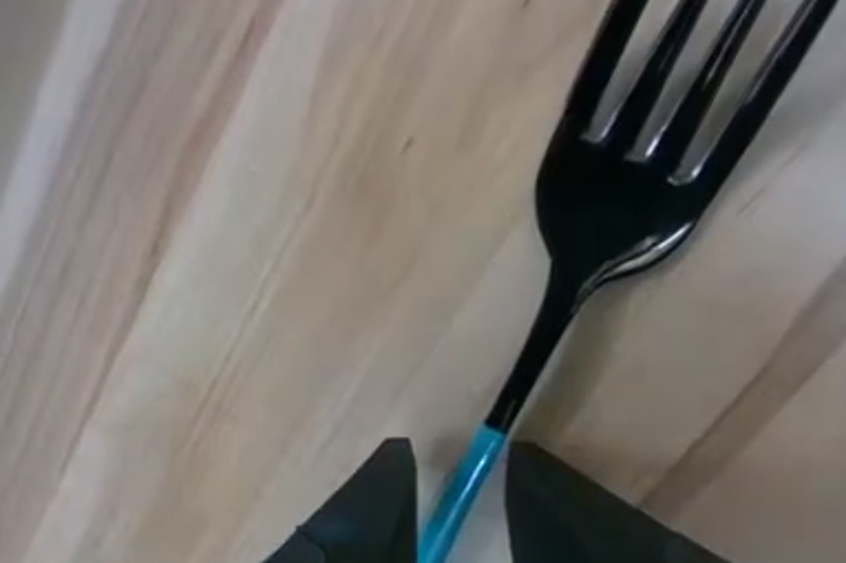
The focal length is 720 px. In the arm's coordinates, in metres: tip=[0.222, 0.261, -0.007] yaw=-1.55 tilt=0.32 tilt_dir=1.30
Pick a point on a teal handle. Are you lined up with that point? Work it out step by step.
Teal handle: at (458, 500)
Where the gripper would land: (464, 469)
Offset right in the picture ≈ 0.000 m
Offset up in the picture ≈ -0.005 m
Picture right, in the arm's axes = (cos(yaw), sin(yaw)) = (cos(-1.55), sin(-1.55)) = (0.021, -1.000)
Picture up, in the arm's axes = (-sin(yaw), cos(yaw)) = (1.000, 0.021)
Move = offset right × picture right + offset up × picture up = 0.000 × (0.021, -1.000) + (-0.005) × (1.000, 0.021) = (-0.005, 0.000) m
Target = tip + move = (0.222, 0.261) + (-0.005, 0.000) = (0.217, 0.261) m
Length of the move = √((-0.005)² + 0.000²) = 0.005 m
Lined up (within 0.02 m)? 0.005 < 0.02, so yes
